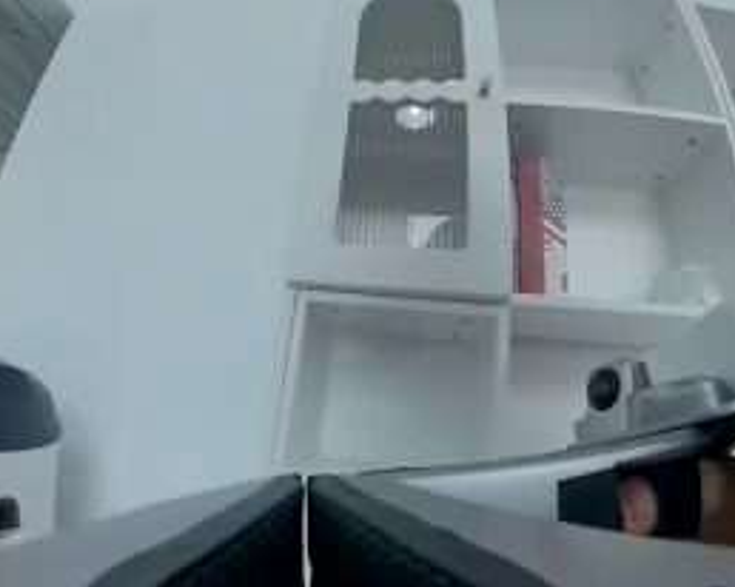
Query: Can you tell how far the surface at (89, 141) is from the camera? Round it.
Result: approximately 102 cm
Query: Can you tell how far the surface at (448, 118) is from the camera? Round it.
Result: approximately 61 cm
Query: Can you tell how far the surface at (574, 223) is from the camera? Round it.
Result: approximately 82 cm
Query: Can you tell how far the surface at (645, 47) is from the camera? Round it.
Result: approximately 81 cm
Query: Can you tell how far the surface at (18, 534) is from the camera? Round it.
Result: approximately 47 cm
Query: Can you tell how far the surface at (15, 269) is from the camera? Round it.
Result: approximately 94 cm
